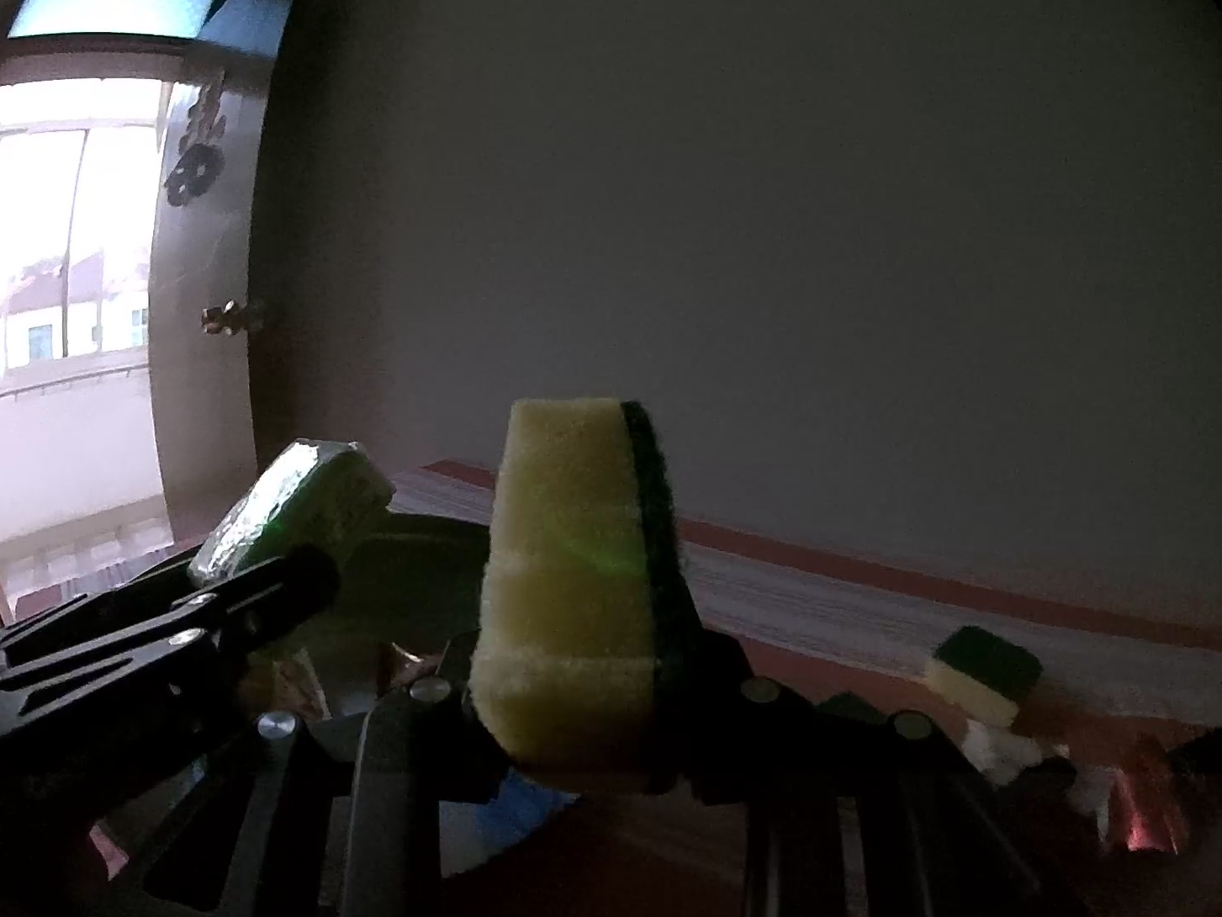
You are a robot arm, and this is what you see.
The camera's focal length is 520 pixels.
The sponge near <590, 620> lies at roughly 7.9 cm from the camera.
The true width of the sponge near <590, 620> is 3.5 cm.
